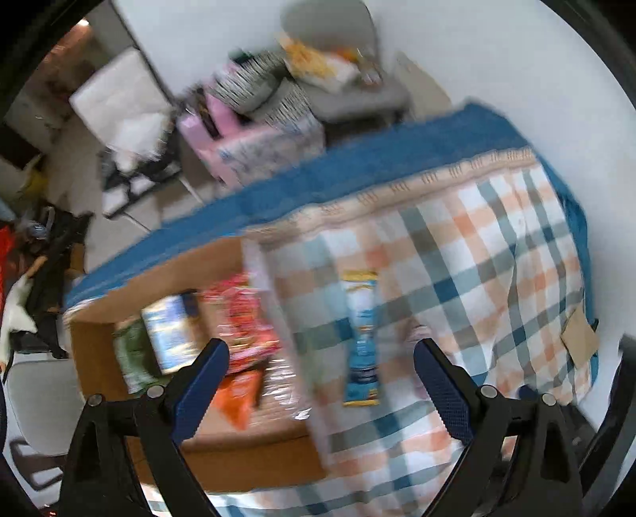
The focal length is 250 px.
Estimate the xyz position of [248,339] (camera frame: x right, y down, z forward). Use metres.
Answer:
(-0.083, 0.079, 0.263)

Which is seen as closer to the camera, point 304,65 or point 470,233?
point 470,233

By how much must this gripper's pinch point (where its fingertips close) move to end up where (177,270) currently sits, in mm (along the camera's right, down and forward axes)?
(-145, -35, 88)

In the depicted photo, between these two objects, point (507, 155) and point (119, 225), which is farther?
point (119, 225)

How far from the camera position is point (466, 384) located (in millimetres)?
68

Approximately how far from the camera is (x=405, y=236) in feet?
1.000

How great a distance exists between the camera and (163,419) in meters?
0.054

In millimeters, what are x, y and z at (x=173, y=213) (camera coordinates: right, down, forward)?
(-795, -310, 1126)

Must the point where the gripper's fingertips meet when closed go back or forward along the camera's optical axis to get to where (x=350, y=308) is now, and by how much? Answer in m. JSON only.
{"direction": "forward", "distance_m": 0.162}

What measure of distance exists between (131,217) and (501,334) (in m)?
1.321

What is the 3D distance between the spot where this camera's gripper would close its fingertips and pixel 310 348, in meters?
0.167

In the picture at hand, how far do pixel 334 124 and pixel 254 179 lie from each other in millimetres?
429

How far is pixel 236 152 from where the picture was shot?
31.59 inches

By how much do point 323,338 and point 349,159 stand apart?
256mm

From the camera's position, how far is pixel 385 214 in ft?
1.024

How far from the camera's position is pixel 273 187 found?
338 mm

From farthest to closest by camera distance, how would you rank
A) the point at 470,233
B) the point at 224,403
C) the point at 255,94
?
the point at 255,94
the point at 470,233
the point at 224,403

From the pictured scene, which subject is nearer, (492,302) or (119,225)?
(492,302)

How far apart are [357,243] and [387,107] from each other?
2.442ft

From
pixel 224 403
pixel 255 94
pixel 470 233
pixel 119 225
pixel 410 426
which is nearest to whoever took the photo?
pixel 224 403

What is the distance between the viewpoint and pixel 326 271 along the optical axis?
0.990 feet

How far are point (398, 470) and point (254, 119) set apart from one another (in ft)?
3.463

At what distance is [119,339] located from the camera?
0.259m

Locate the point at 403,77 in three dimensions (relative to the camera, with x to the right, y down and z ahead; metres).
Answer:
(0.333, -0.773, 0.706)

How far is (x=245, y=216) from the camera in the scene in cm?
32.8

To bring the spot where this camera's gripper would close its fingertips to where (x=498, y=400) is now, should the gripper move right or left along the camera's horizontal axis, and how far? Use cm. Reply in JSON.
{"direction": "right", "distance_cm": 5.9}

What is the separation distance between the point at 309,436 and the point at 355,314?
0.566 feet
